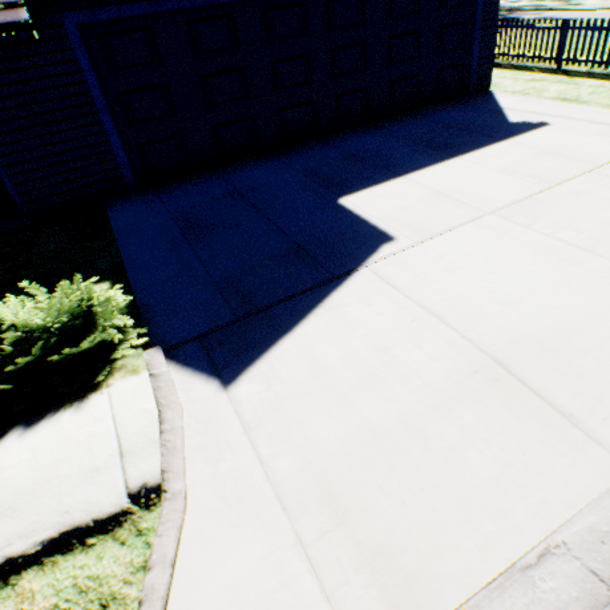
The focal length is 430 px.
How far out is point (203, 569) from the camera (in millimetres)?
2833

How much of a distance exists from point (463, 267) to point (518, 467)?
246cm

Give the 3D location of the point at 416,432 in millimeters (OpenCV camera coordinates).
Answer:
(859, 962, 3324)

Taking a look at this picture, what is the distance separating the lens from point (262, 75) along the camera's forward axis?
819 cm

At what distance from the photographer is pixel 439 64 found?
990 centimetres

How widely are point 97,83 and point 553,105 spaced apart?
9495 mm

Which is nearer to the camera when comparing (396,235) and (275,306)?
(275,306)

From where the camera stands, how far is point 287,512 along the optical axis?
3019 mm

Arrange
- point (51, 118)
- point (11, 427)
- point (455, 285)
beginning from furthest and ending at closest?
point (51, 118), point (455, 285), point (11, 427)

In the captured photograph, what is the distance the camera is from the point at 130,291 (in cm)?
550

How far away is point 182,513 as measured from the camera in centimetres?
308

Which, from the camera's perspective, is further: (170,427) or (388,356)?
(388,356)

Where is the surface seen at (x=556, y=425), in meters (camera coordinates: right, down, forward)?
(1.88, 0.89, 3.21)

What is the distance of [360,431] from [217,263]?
323 centimetres

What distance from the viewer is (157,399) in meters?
3.90

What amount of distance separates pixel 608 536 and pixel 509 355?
57.6 inches

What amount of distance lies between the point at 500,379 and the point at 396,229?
2.83 m

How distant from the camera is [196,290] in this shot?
531 cm

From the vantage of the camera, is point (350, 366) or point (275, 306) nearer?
point (350, 366)

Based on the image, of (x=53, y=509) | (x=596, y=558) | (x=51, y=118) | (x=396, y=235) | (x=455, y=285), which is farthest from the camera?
(x=51, y=118)

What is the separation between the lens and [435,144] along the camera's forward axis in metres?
8.22

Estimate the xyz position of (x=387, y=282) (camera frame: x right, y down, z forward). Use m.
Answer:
(0.96, -0.28, 4.89)

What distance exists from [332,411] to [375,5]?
880 cm
